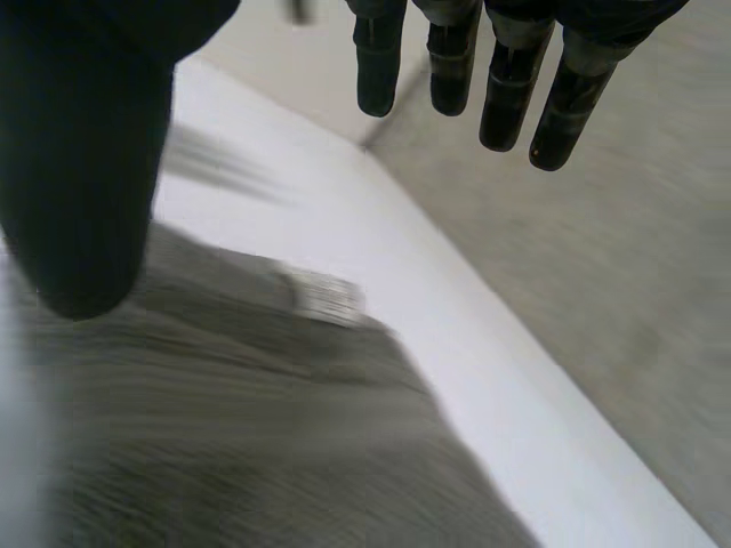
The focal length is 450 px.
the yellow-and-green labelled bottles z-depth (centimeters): not in the image
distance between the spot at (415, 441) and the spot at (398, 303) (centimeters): 15.8
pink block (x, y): not visible
